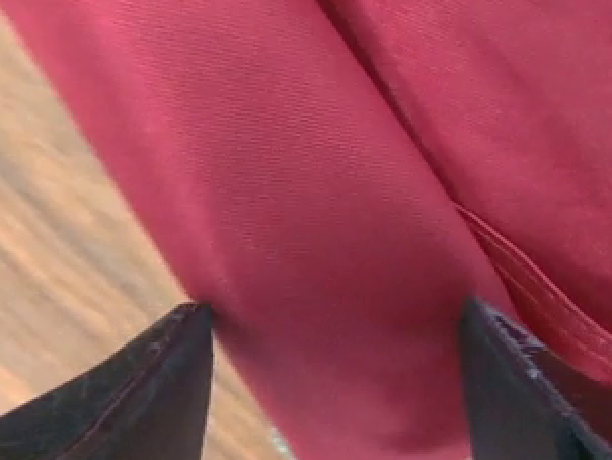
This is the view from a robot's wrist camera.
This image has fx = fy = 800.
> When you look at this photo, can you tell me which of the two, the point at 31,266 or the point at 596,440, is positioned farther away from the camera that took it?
The point at 31,266.
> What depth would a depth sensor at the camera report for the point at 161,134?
14.0 cm.
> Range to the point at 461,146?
14.5 cm.
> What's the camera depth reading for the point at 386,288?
14.9 cm.
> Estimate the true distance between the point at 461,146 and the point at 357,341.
4.2 cm.
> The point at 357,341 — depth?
15.4 cm.
